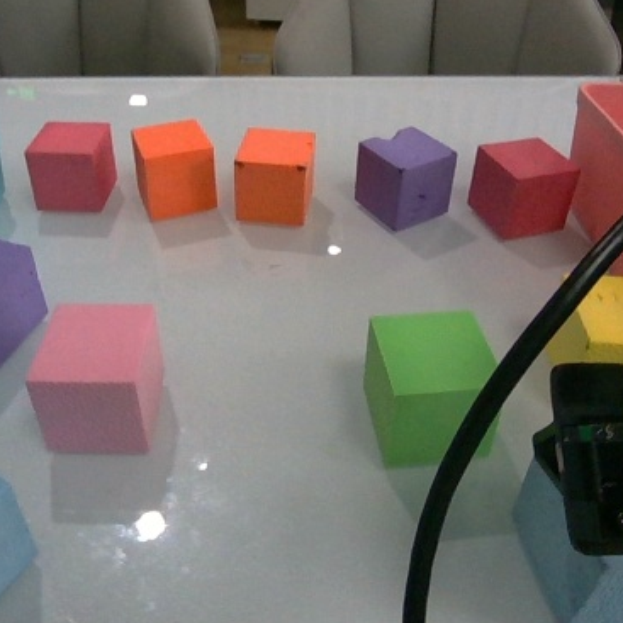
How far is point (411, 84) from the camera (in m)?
1.072
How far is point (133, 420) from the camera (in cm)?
36.6
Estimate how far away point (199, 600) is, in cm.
32.4
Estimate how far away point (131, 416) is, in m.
0.364
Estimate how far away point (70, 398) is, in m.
0.354
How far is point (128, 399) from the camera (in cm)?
35.5
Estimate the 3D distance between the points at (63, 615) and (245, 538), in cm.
9.3
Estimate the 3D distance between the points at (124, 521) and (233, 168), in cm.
29.5
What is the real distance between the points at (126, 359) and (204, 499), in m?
0.088
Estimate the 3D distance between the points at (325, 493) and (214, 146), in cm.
30.5
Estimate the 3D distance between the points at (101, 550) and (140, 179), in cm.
34.0
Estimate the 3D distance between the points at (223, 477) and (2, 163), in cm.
35.9
